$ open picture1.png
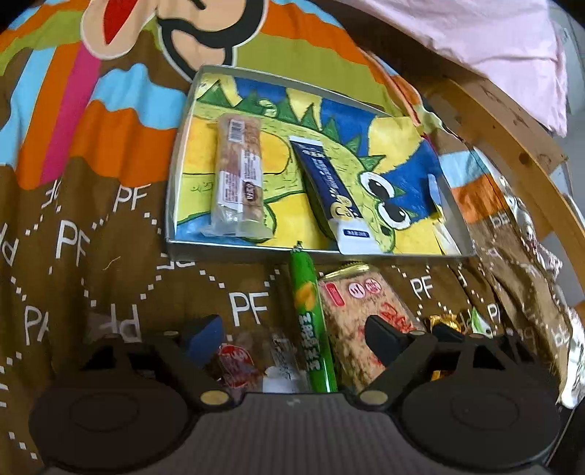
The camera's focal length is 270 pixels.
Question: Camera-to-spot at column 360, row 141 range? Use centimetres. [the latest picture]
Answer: roughly 35.8 cm

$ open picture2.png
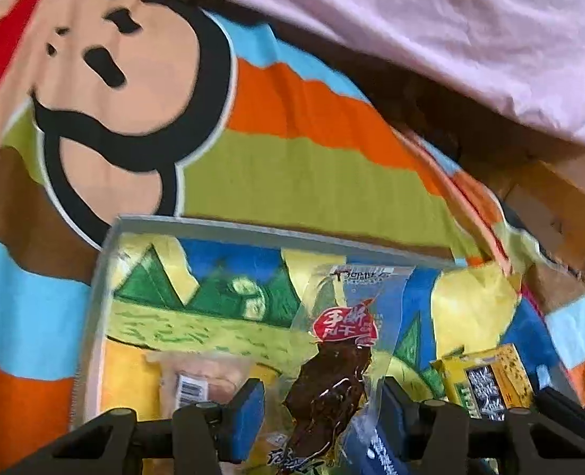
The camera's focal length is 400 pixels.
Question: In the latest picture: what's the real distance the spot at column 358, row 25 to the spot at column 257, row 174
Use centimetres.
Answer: roughly 22.8 cm

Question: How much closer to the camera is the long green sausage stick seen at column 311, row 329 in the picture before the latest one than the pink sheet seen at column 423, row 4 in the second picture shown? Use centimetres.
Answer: 22.2 cm

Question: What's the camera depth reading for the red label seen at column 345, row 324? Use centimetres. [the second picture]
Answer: roughly 16.2 cm

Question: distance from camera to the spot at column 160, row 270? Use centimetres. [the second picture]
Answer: roughly 25.2 cm

